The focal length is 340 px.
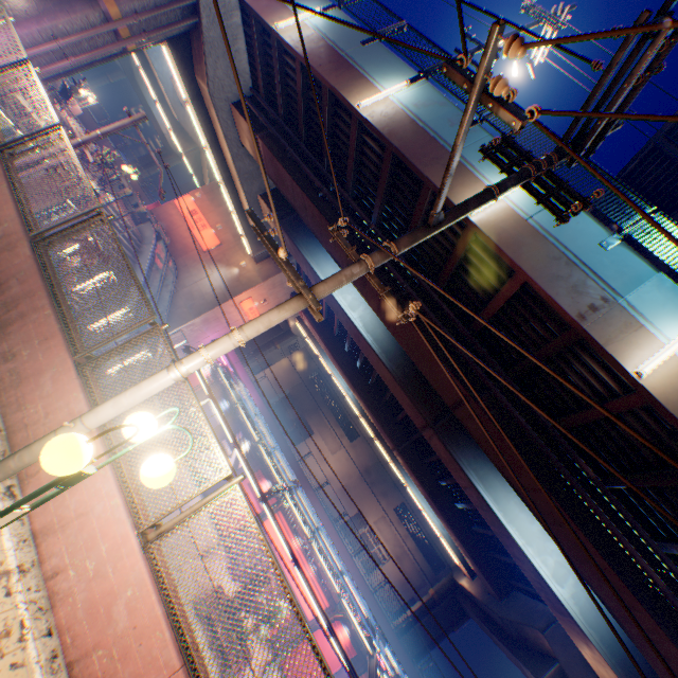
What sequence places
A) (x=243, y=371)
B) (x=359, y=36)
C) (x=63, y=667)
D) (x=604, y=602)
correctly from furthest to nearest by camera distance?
(x=243, y=371)
(x=359, y=36)
(x=604, y=602)
(x=63, y=667)

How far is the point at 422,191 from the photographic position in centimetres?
953

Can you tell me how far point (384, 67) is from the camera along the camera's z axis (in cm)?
1093

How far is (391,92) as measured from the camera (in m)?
10.4

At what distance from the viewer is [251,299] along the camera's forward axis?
91.9 ft

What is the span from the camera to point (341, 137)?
476 inches

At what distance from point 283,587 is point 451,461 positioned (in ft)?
43.4

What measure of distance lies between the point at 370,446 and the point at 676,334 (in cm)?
4170

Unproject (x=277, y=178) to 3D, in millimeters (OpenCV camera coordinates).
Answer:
(-2859, -7405, 15641)

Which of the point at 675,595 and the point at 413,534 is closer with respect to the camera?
the point at 675,595

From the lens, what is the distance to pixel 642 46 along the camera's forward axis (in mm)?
4285

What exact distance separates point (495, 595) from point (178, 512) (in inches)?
833

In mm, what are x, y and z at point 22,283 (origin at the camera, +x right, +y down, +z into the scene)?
(-4857, -854, 5207)

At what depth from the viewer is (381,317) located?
523 inches

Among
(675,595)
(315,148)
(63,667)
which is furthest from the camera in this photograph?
(315,148)

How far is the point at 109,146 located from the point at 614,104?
39.4m

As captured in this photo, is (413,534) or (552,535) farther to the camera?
(413,534)

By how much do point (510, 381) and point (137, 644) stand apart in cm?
986

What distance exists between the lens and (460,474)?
49.7 feet

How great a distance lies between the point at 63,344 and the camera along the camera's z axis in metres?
4.80

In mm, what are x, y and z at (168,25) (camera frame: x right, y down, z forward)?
(-6332, -11658, 12625)

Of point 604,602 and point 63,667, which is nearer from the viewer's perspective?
point 63,667

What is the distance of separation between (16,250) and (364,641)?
16.6 meters
